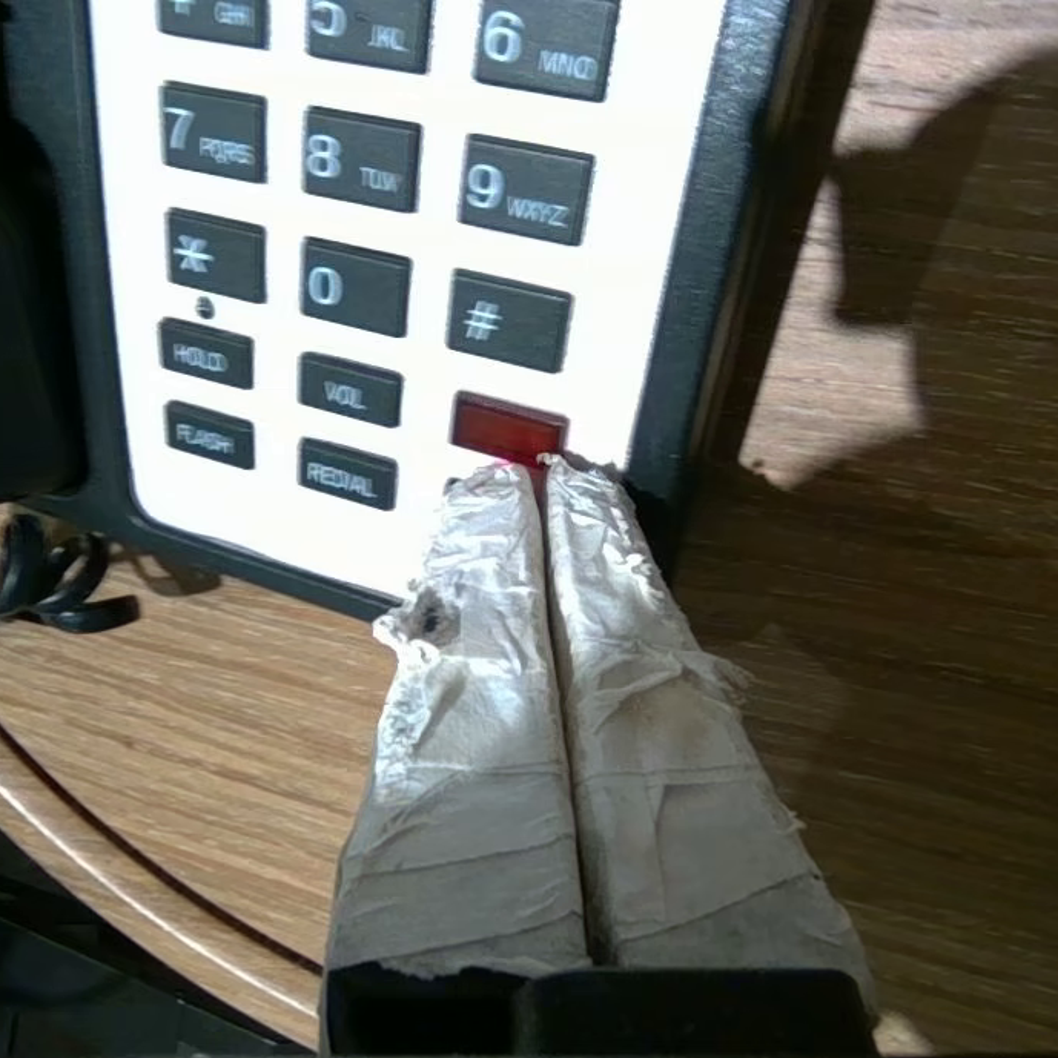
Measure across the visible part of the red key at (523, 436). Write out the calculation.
Actual size ≈ 1.4 cm
Endpoints: (453, 418), (564, 447)
Size in the image = √((564 - 453)² + (447 - 418)²) = 115 px
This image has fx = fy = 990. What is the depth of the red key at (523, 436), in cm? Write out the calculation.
Depth = focal length × actual size / size in the image = 990 × 1.4 / 115 = 12.1 cm
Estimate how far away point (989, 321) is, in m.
0.12
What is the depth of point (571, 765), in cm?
8.8
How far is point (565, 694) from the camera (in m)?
0.09
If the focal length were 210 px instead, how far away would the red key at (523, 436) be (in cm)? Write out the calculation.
Depth = focal length × actual size / size in the image = 210 × 1.4 / 115 = 2.6 cm
